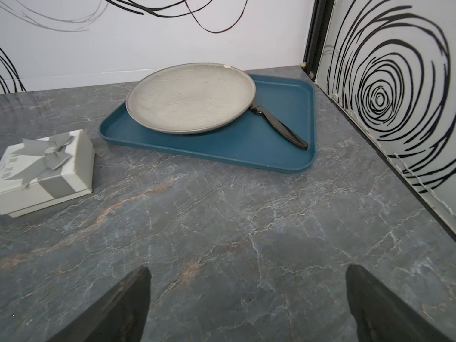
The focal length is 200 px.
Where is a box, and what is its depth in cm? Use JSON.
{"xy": [19, 193], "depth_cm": 19.5}
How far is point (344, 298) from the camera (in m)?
0.166
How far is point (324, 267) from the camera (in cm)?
18.2
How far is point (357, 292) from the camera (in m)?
0.087
